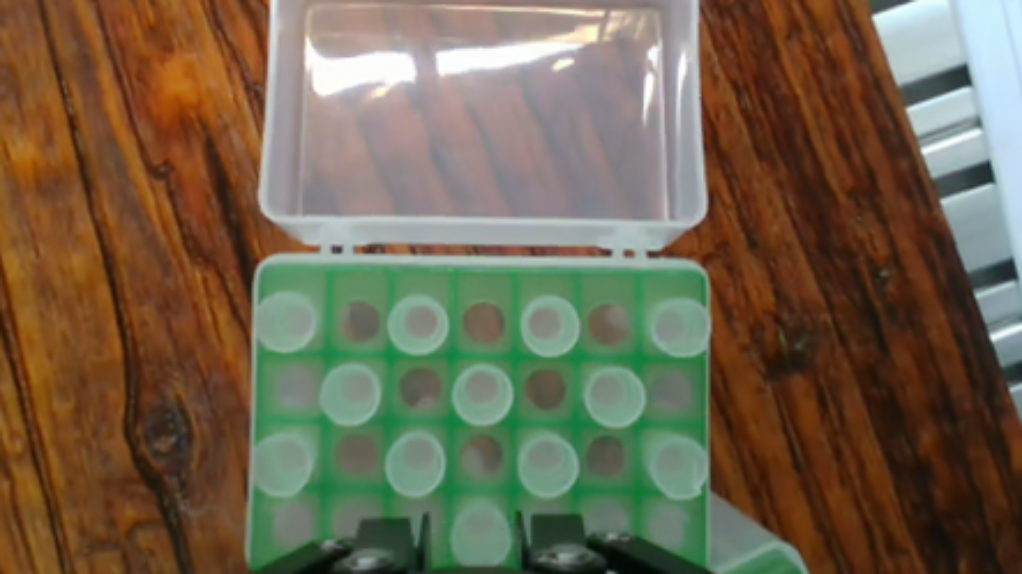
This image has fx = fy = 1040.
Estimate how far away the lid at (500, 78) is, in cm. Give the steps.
True size ~ 12.8 cm
Edge pixels: (269, 77), (698, 80)
Apparent size = sqrt((698 - 269)**2 + (80 - 77)**2) = 429 px
Depth = focal length * true size / apparent size = 1040 * 12.8 / 429 = 31.0 cm
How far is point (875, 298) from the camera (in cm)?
41.8
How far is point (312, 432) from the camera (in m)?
0.271
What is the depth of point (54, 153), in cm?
41.1
